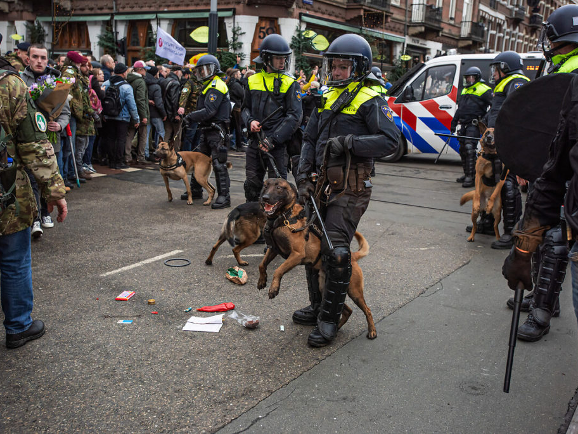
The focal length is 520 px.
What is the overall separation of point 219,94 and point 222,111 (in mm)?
271

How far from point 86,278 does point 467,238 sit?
4.49m

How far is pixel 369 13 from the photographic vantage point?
28.3m

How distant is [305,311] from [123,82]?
25.7 ft

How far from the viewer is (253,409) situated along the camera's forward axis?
2880 millimetres

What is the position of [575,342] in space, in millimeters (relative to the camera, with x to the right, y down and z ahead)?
(2100, 916, 3782)

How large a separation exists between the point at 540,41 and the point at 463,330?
2.72 m

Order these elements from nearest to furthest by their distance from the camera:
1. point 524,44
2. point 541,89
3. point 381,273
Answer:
point 541,89 < point 381,273 < point 524,44

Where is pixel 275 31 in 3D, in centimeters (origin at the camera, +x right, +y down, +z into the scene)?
(-65, -879, 2457)

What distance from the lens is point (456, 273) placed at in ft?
17.3

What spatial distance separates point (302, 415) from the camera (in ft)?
9.31

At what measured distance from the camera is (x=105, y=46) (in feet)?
87.0

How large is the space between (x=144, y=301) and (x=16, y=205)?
1.43m

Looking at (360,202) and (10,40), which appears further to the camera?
(10,40)

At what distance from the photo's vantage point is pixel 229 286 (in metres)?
4.77

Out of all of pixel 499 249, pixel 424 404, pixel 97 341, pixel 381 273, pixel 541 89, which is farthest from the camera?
pixel 499 249

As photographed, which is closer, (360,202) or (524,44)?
(360,202)

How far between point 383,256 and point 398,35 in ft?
94.7

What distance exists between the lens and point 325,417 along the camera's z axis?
282 centimetres

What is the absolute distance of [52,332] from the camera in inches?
146

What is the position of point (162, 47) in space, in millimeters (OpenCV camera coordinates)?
(-2847, -3818, 11689)

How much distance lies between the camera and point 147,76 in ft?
37.2

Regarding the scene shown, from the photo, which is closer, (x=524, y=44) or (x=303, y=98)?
(x=303, y=98)
